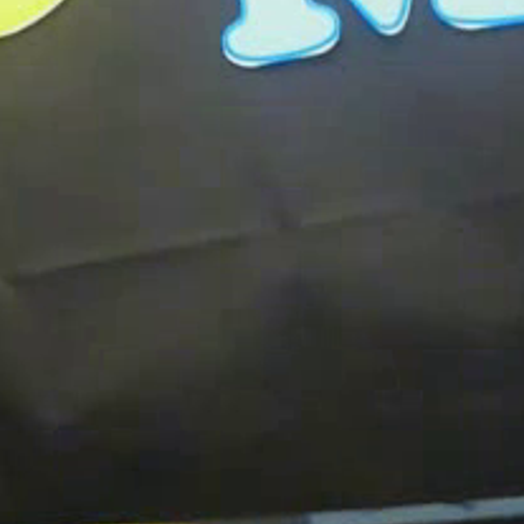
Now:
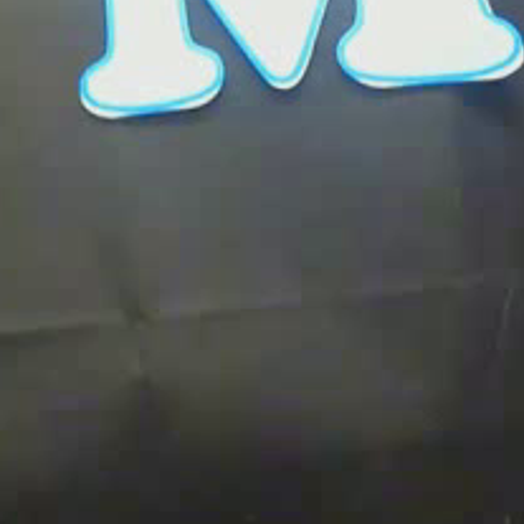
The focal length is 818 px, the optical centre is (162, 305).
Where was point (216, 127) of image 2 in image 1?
[338, 70]
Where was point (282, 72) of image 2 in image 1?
[388, 20]
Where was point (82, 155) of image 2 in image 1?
[229, 100]
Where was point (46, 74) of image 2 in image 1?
[193, 35]
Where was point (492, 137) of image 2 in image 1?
out of view
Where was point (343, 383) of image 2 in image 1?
[460, 275]
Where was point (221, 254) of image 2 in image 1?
[354, 175]
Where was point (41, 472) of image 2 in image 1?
[222, 357]
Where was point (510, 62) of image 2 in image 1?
out of view
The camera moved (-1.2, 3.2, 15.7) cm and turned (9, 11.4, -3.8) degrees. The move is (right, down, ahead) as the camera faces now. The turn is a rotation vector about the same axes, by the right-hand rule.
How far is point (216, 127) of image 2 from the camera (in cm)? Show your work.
Match in image 1: (338, 70)
Lens distortion: too large to triangulate
Depth by eye ≈ 62.5 cm
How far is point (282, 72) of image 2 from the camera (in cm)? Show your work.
Match in image 1: (388, 20)
Lens distortion: too large to triangulate
Depth by eye ≈ 61.6 cm
